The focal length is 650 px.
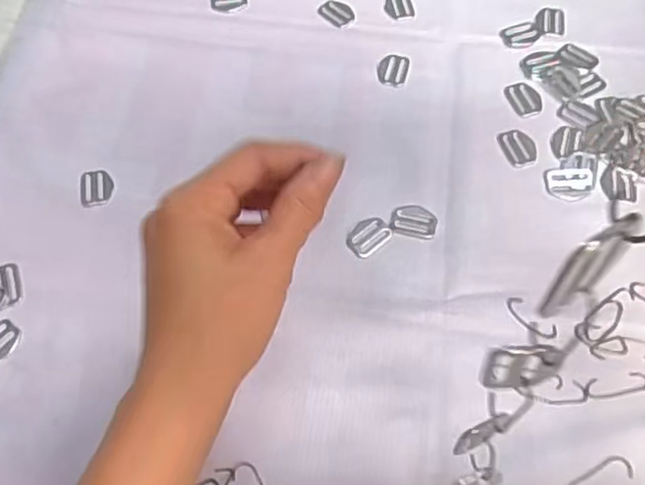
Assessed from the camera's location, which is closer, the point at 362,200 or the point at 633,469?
the point at 633,469

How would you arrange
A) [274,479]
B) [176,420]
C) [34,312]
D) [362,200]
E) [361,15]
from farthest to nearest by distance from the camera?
[361,15]
[362,200]
[34,312]
[274,479]
[176,420]

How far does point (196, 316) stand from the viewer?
0.788 ft

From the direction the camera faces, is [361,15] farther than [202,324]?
Yes

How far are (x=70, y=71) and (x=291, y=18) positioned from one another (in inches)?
7.67

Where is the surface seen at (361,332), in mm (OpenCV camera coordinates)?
(26, 61, 437)

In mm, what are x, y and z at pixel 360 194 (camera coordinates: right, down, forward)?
(28, -35, 488)

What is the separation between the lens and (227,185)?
0.855 feet

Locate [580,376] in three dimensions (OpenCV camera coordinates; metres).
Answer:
(0.165, 0.086, 0.422)

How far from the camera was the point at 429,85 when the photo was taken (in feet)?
1.770

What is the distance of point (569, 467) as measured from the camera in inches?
15.56

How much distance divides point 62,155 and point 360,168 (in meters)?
0.231

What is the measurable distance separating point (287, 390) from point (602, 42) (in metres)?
0.395

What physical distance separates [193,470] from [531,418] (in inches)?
9.72

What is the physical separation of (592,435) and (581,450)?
1.2 centimetres

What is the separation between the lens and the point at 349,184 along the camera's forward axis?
49.2 cm

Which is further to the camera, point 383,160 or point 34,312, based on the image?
point 383,160

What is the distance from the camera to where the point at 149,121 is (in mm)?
522

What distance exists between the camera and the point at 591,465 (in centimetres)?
39.6

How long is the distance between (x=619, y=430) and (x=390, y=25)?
36.6 cm

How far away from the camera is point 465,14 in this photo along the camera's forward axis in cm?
57.5

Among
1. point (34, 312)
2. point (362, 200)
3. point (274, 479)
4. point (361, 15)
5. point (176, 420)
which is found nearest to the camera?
point (176, 420)

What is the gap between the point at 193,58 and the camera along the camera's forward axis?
0.550 m
